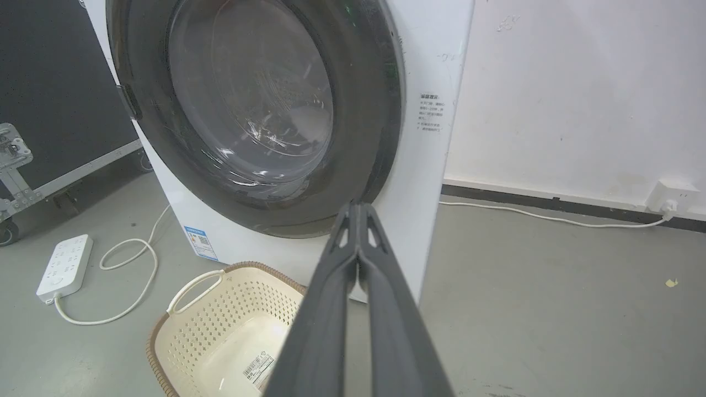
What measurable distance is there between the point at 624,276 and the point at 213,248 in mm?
1083

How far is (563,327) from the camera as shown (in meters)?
0.58

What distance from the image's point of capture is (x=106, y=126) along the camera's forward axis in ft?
3.33

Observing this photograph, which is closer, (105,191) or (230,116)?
(230,116)

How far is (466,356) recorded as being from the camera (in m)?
0.55

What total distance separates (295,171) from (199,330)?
0.38 m

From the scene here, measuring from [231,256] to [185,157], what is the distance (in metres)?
0.30

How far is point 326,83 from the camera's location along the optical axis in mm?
381

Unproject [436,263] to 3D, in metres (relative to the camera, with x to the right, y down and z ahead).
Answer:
(0.239, 0.188, 0.750)

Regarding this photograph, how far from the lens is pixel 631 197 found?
81.3 cm

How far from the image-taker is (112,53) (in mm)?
423

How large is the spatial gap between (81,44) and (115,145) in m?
0.37

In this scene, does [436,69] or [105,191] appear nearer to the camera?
[436,69]

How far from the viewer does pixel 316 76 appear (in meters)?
0.38

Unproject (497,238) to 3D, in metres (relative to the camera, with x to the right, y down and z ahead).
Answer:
(0.447, 0.130, 0.817)

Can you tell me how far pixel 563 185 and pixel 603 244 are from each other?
8.05 inches

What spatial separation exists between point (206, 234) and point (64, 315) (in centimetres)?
41.2

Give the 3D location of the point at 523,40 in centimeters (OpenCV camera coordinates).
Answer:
(46.0, -41.5, 70.1)

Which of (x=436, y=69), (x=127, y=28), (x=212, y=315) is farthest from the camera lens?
(x=212, y=315)

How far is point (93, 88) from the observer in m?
0.95

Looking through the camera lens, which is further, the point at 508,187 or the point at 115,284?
the point at 508,187

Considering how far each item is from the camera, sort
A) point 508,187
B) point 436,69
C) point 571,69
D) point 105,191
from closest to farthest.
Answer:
point 436,69 → point 571,69 → point 508,187 → point 105,191

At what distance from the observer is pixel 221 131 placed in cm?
51.2
